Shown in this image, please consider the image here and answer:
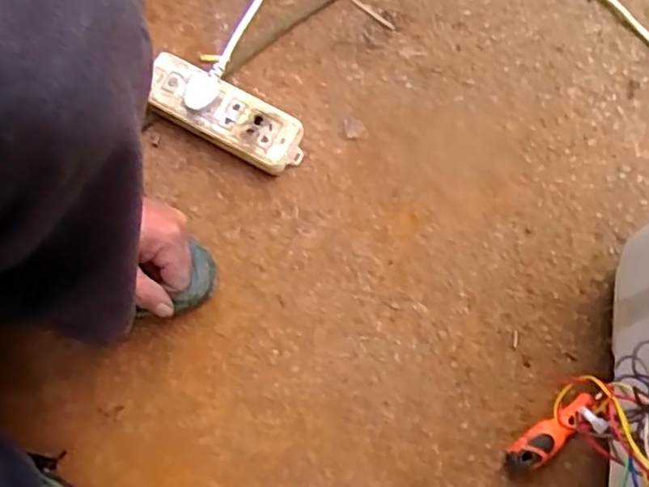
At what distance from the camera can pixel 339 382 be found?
2.013ft

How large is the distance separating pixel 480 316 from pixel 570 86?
274 millimetres

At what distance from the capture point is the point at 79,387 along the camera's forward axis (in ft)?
2.06

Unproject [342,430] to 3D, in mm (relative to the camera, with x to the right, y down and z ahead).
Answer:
(17, 175, 601)

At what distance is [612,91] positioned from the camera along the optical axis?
0.69m

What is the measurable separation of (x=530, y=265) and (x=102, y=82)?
0.50 metres

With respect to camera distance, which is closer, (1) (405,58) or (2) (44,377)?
(2) (44,377)

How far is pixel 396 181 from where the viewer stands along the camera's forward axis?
26.55 inches

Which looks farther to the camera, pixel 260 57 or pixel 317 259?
pixel 260 57

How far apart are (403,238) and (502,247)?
9.9cm

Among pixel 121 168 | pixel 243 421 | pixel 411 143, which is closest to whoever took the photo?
pixel 121 168

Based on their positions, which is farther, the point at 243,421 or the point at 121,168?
the point at 243,421

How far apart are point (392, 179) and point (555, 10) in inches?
10.73

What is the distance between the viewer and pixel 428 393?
60.6 cm

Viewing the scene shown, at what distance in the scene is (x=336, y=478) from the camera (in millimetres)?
591

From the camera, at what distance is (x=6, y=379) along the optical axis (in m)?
0.63

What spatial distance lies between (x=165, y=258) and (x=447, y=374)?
28.2 centimetres

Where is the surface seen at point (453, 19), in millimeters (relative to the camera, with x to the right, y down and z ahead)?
(145, -253, 725)

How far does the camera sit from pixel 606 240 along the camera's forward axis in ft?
2.10

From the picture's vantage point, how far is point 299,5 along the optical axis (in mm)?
741

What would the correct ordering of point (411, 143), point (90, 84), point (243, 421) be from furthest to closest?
point (411, 143) → point (243, 421) → point (90, 84)

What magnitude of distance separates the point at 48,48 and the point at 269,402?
1.493 ft

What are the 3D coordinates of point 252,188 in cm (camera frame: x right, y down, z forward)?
(-7.5, -5.8, 67.7)
